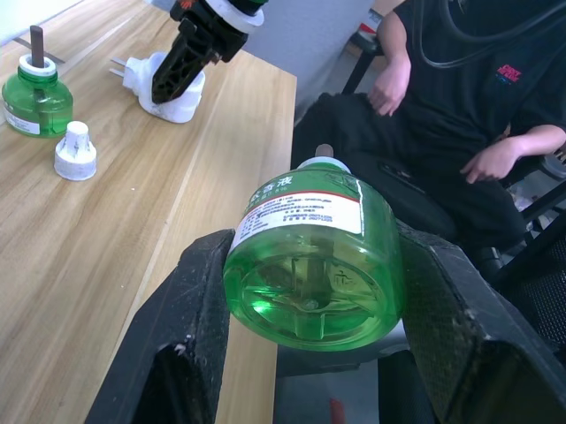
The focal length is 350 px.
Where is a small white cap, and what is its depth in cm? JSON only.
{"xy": [75, 152], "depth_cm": 24.8}
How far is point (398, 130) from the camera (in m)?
0.920
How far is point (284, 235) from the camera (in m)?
0.074
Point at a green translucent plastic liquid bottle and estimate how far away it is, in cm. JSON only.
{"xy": [313, 273], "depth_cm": 7.7}
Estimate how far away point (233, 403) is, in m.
0.206
